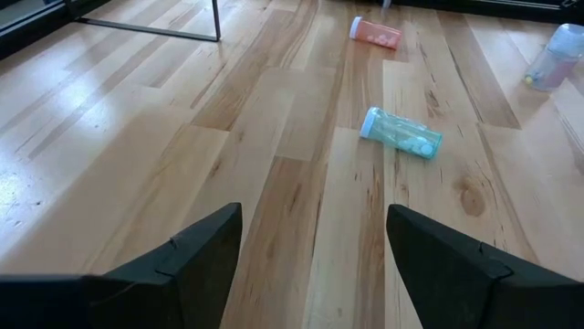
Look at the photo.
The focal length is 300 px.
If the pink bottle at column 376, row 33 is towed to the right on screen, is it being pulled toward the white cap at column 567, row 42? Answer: yes
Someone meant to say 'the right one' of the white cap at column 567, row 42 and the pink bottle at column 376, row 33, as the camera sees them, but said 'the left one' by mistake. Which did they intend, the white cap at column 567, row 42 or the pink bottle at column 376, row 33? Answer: the white cap
